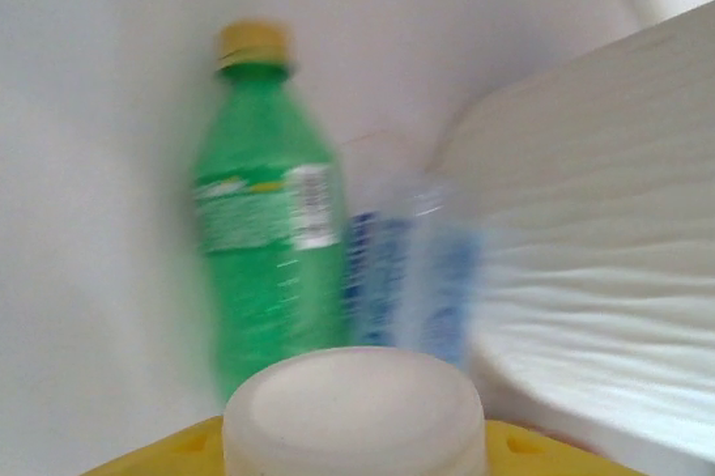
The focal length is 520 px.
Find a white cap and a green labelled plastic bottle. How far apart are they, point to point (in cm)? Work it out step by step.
White cap: at (356, 445), depth: about 6.5 cm
Green labelled plastic bottle: at (268, 183), depth: about 18.9 cm
Difference in the image plane: about 6.0 cm
Depth difference = 18.9 - 6.5 = 12.4 cm
Total distance = sqrt(difference in the image plane^2 + depth difference^2) = sqrt(6.0^2 + 12.4^2) = 13.8 cm
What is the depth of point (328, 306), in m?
0.207
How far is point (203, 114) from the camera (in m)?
0.234
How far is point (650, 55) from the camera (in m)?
0.219
